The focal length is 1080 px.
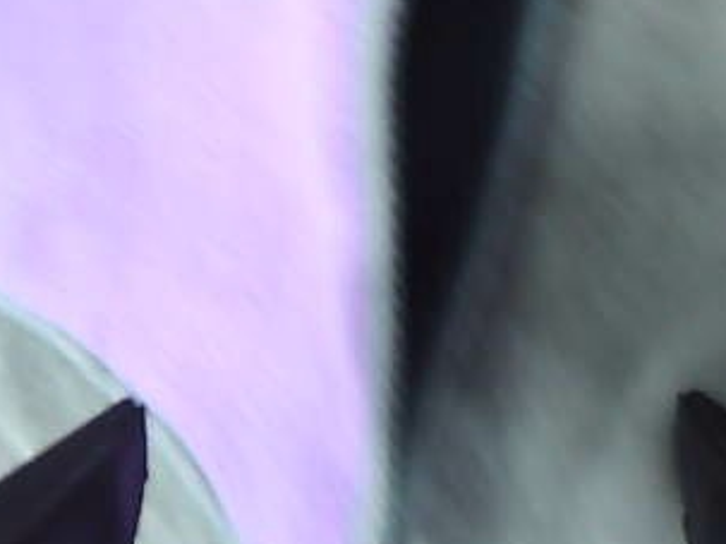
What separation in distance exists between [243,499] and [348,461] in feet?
0.109

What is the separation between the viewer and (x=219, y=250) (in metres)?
0.184

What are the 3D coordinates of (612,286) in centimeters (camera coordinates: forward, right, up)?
(13.2, 3.0, -0.2)

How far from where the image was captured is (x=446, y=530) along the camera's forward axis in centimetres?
15.9

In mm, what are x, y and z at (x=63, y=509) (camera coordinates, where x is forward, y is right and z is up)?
(102, -27, -21)

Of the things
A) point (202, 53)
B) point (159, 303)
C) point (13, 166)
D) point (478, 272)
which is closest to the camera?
point (478, 272)

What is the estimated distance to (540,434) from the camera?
14.3 centimetres

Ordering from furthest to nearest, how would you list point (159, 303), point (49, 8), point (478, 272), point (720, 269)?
1. point (49, 8)
2. point (159, 303)
3. point (478, 272)
4. point (720, 269)

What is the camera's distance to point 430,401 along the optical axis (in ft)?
0.524

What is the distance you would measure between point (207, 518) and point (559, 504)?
0.305 ft

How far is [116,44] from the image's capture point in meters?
0.212

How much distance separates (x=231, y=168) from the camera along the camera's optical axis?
0.179 metres

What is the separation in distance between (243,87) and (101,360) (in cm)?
8.2

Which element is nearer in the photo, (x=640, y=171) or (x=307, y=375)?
(x=640, y=171)

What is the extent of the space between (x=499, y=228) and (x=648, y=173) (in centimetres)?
2.6

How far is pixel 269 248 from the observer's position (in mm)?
170

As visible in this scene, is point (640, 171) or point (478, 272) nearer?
point (640, 171)

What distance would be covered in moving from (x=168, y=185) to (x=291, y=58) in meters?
0.056

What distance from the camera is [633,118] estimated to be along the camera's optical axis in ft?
0.416

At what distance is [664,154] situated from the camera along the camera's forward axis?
0.124 metres

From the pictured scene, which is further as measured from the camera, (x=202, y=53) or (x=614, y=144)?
(x=202, y=53)

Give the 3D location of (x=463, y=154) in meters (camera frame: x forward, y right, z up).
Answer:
(0.146, 0.014, 0.016)

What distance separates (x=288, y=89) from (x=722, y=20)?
6.3 centimetres
